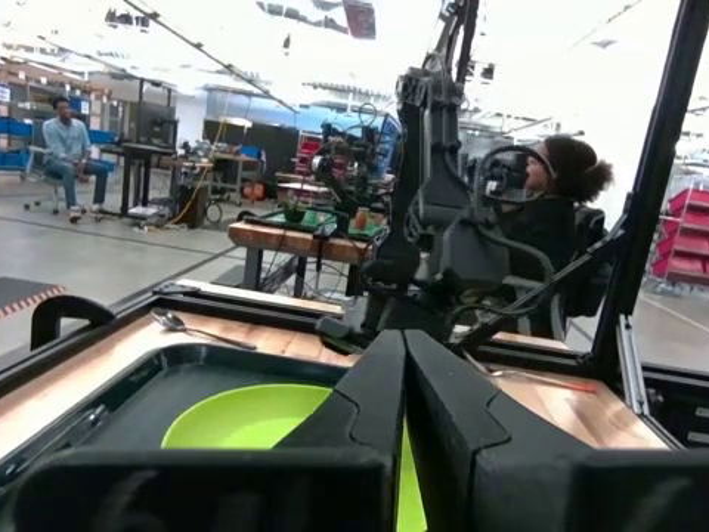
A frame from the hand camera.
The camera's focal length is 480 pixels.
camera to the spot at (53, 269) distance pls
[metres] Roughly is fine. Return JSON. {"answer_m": 3.74}
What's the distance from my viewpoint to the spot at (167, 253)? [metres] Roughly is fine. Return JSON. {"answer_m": 4.73}
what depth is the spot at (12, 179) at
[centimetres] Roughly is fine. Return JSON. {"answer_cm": 561}
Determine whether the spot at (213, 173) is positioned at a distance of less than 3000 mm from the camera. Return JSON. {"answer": false}
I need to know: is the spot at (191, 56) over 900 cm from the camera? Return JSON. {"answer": false}
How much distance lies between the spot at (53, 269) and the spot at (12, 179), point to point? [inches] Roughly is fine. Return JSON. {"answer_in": 106}
